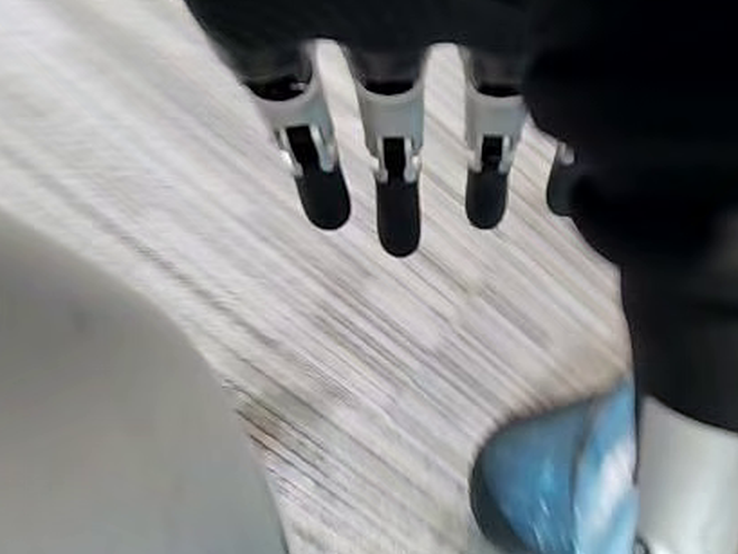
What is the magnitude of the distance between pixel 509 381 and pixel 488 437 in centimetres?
7.4

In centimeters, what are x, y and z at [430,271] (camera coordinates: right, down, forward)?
(7.3, -0.6, 65.0)

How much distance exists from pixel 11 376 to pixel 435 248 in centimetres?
54.9

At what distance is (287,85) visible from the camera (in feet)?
0.435

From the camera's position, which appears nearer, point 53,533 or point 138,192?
point 53,533

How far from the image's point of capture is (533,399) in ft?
2.059

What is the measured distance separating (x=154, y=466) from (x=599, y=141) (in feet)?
0.503

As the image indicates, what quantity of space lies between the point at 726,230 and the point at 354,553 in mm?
553

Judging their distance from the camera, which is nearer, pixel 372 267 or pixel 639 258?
pixel 639 258

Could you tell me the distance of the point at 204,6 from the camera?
0.089m

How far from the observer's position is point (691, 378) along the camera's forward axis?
59 millimetres

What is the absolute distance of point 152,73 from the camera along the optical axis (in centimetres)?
64.9

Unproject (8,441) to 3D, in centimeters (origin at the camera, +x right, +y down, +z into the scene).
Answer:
(-8.1, 3.8, 13.5)

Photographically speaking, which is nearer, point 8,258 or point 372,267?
point 8,258

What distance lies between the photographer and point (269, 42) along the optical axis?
9.4cm

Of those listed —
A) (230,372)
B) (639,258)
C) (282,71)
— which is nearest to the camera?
(639,258)

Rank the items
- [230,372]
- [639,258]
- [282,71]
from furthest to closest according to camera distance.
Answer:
[230,372] > [282,71] > [639,258]

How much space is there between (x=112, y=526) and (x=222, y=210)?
19.40 inches

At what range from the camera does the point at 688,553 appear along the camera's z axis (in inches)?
2.96

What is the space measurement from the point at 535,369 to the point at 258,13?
614mm

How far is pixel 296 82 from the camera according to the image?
0.432 feet

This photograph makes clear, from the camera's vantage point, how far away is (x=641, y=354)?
6.6 centimetres

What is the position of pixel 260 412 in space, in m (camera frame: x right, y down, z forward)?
(-0.106, 0.135, 0.552)
